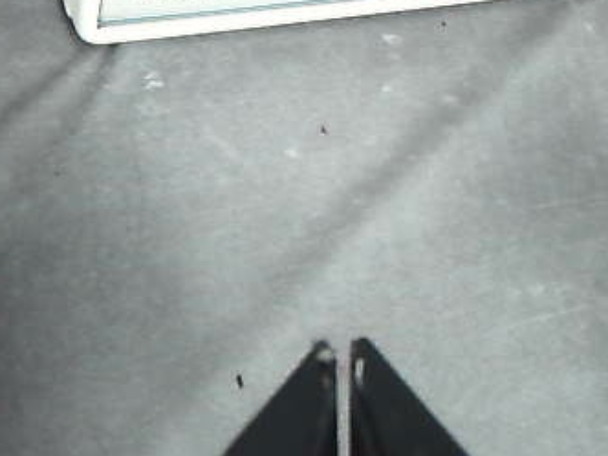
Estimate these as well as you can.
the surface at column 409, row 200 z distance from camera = 0.381 m
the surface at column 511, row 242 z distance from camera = 0.389 m
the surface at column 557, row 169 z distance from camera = 0.415 m
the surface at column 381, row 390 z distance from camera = 0.102 m
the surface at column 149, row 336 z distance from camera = 0.324 m
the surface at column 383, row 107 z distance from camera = 0.397 m
